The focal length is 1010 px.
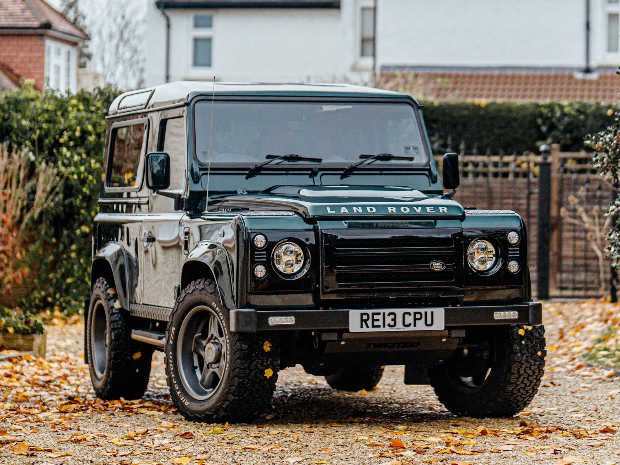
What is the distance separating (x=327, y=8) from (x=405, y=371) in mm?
22513

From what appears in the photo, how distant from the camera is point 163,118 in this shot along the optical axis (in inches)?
290

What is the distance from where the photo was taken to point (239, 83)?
288 inches

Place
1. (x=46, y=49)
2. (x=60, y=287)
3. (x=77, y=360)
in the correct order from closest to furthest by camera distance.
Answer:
(x=77, y=360), (x=60, y=287), (x=46, y=49)

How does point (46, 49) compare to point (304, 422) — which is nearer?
point (304, 422)

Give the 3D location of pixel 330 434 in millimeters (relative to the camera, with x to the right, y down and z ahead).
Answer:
(121, 1214, 6039)

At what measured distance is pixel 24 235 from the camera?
13.4 meters

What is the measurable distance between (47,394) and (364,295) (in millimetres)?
3292

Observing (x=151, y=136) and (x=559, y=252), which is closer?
(x=151, y=136)

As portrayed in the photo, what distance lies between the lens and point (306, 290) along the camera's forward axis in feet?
19.3

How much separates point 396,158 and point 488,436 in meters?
2.20

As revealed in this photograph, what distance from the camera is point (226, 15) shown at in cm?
2871

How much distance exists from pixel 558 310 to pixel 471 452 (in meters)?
8.56

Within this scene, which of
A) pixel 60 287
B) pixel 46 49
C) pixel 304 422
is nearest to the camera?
pixel 304 422

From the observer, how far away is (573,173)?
14.9 m

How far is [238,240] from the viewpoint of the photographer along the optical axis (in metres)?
5.78

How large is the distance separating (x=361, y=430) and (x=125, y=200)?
2900 mm

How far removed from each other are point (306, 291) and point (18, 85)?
74.6 ft

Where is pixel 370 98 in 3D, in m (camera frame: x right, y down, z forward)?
(0.45, -0.99, 7.44)

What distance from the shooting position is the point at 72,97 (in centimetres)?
1368

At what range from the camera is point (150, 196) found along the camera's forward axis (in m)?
7.49

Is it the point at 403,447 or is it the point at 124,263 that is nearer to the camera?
the point at 403,447

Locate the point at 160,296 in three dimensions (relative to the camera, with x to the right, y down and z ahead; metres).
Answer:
(-1.04, 0.45, 7.04)
